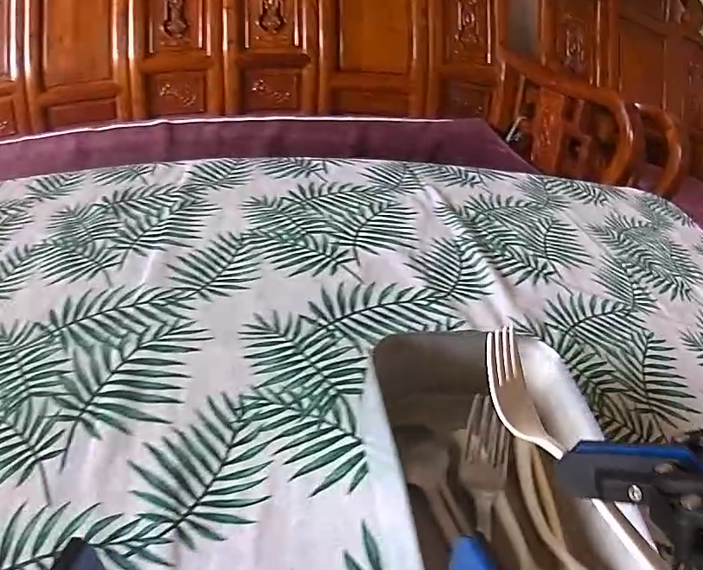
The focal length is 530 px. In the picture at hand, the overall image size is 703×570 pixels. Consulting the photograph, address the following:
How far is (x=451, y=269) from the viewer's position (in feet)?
1.585

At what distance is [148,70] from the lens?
1.143 meters

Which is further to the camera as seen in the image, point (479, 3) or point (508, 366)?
point (479, 3)

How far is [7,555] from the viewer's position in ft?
0.672

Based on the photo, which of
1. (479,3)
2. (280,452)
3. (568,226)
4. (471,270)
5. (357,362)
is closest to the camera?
(280,452)

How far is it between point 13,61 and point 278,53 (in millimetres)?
653

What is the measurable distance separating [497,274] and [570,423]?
21.6 cm

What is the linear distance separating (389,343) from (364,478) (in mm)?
78

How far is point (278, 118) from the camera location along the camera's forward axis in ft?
3.864

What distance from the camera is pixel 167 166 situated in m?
0.620

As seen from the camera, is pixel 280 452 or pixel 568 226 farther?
pixel 568 226

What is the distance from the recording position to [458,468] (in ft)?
0.909

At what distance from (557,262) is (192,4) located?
3.425 ft

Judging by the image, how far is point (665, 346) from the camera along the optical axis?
1.437 ft

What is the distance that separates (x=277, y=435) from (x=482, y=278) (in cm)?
25.7

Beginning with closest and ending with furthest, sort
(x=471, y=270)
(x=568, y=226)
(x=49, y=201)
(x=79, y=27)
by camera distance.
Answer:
(x=471, y=270), (x=49, y=201), (x=568, y=226), (x=79, y=27)

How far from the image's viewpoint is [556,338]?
417 mm

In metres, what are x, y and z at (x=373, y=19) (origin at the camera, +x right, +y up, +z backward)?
(0.074, 0.664, -1.204)

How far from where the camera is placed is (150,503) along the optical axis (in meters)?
0.248

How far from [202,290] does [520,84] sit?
1084 millimetres

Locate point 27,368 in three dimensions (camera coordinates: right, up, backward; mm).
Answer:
(-225, -50, -319)

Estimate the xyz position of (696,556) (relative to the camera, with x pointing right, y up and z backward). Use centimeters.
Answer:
(10.1, -6.7, -11.2)

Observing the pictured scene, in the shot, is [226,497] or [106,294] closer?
[226,497]
